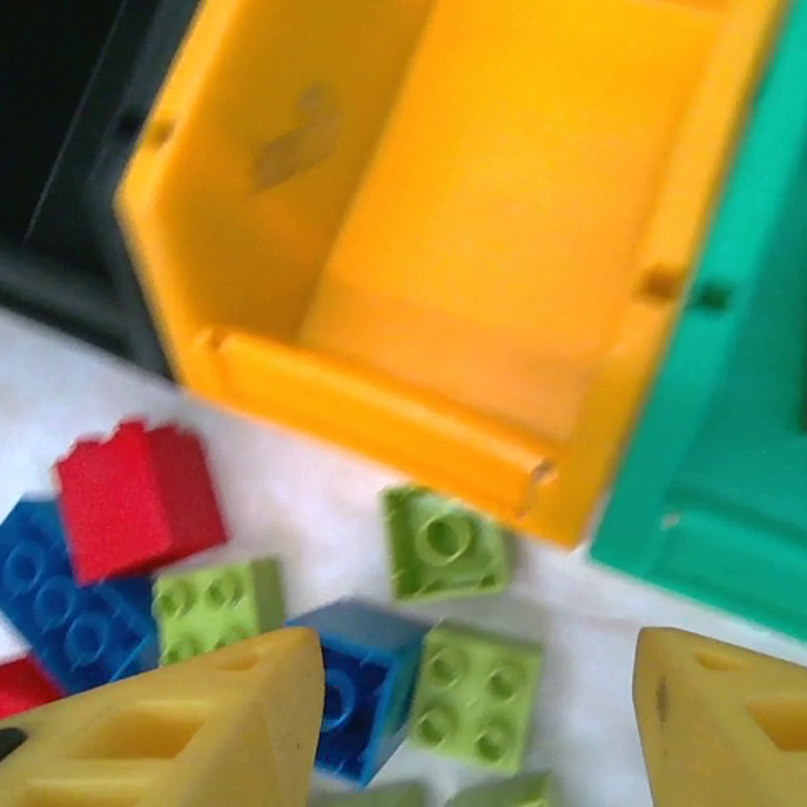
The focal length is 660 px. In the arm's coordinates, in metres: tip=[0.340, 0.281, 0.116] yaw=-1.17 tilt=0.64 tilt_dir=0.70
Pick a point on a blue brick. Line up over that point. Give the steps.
Blue brick: pixel (91, 634)
Spot straight below the gripper: (553, 585)
Error right in the picture ≈ -0.138 m
Error up in the picture ≈ -0.015 m
Picture right, in the arm's axes = (cos(yaw), sin(yaw)) = (cos(-1.17), sin(-1.17)) = (0.390, -0.921)
Picture up, in the arm's axes = (-sin(yaw), cos(yaw)) = (0.921, 0.390)
Move = error right · picture right + error up · picture up = -0.138 · (0.390, -0.921) + (-0.015) · (0.921, 0.390) = (-0.068, 0.121) m
Target = tip + move = (0.340, 0.281) + (-0.068, 0.121) = (0.272, 0.402) m
Length of the move = √((-0.068)² + 0.121²) = 0.139 m
Lined up already (within 0.02 m)? 0.139 ≥ 0.02, so no
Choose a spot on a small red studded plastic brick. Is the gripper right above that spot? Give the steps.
Small red studded plastic brick: pixel (140, 508)
Spot straight below the gripper: (553, 585)
Error right in the picture ≈ -0.115 m
Error up in the picture ≈ 0.023 m
Picture right, in the arm's axes = (cos(yaw), sin(yaw)) = (cos(-1.17), sin(-1.17)) = (0.390, -0.921)
Picture up, in the arm's axes = (-sin(yaw), cos(yaw)) = (0.921, 0.390)
Move = error right · picture right + error up · picture up = -0.115 · (0.390, -0.921) + 0.023 · (0.921, 0.390) = (-0.024, 0.115) m
Target = tip + move = (0.340, 0.281) + (-0.024, 0.115) = (0.316, 0.396) m
Length of the move = √((-0.024)² + 0.115²) = 0.117 m
Lined up (within 0.02 m)? 0.117 ≥ 0.02, so no
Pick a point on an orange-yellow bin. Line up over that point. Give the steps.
Orange-yellow bin: pixel (412, 219)
Spot straight below the gripper: (553, 585)
Error right in the picture ≈ -0.042 m
Error up in the picture ≈ 0.114 m
Picture right, in the arm's axes = (cos(yaw), sin(yaw)) = (cos(-1.17), sin(-1.17)) = (0.390, -0.921)
Picture up, in the arm's axes = (-sin(yaw), cos(yaw)) = (0.921, 0.390)
Move = error right · picture right + error up · picture up = -0.042 · (0.390, -0.921) + 0.114 · (0.921, 0.390) = (0.089, 0.083) m
Target = tip + move = (0.340, 0.281) + (0.089, 0.083) = (0.429, 0.364) m
Length of the move = √(0.089² + 0.083²) = 0.122 m
Lined up already (within 0.02 m)? 0.122 ≥ 0.02, so no
